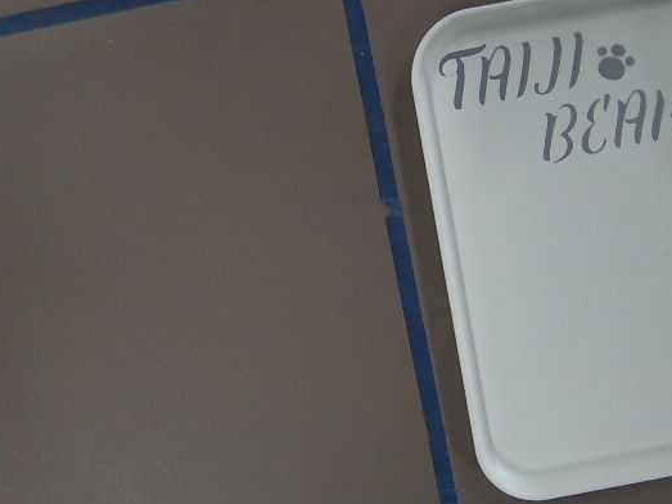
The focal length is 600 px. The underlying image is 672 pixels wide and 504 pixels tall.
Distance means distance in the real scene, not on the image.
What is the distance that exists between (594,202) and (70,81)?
292 mm

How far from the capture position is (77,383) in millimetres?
337

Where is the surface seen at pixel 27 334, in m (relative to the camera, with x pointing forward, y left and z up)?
(0.335, 0.172, -0.046)

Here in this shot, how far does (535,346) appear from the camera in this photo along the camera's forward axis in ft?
1.084

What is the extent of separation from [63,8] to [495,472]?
1.129 ft

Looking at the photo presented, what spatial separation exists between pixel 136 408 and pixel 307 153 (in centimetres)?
17.2

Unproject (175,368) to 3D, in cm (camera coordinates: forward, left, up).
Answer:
(33.6, 9.0, -6.5)

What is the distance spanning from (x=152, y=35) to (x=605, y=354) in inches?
11.92

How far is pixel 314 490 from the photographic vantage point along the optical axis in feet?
1.118

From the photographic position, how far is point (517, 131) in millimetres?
322

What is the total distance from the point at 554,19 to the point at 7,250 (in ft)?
1.057

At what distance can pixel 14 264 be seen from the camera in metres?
0.332

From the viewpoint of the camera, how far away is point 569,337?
33.0 centimetres

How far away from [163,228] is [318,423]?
13.9cm

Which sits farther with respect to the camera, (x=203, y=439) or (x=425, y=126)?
(x=203, y=439)

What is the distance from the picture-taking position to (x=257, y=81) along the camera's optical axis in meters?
0.322

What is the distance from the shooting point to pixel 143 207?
32.9 centimetres

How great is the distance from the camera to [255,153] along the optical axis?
0.326 metres

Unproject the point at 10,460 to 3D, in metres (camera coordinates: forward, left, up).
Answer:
(0.341, 0.185, -0.119)
